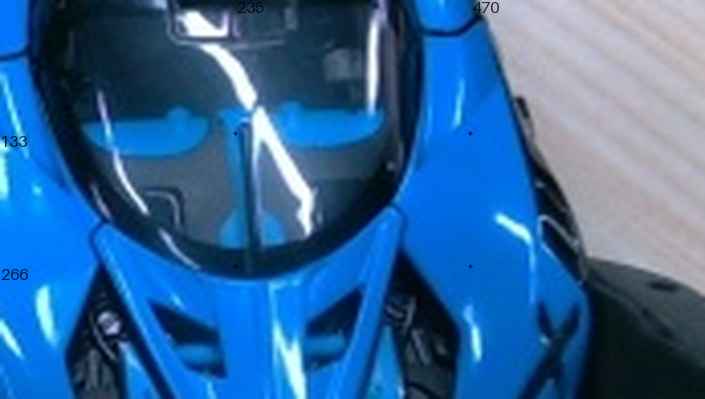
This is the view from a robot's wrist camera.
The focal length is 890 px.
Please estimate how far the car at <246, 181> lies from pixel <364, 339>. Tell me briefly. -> Somewhere around 1.8 cm.
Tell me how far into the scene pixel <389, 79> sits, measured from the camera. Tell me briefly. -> Somewhere near 8.8 cm.
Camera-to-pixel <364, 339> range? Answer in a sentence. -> I'd estimate 7.7 cm.
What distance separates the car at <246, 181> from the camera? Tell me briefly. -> Depth: 8.1 cm.
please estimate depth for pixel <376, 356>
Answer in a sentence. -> I'd estimate 7.7 cm.
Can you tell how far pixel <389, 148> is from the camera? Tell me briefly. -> Looks like 8.6 cm.
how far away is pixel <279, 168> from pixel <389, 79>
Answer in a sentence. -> They're about 1.5 cm apart.
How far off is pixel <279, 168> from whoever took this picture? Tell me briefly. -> 8.2 cm.
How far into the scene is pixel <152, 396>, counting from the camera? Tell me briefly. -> Estimated at 7.2 cm.
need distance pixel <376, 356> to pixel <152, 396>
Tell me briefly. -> ~2.0 cm
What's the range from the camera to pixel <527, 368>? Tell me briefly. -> Looks like 8.0 cm.
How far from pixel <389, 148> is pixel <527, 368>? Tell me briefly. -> Around 2.3 cm.
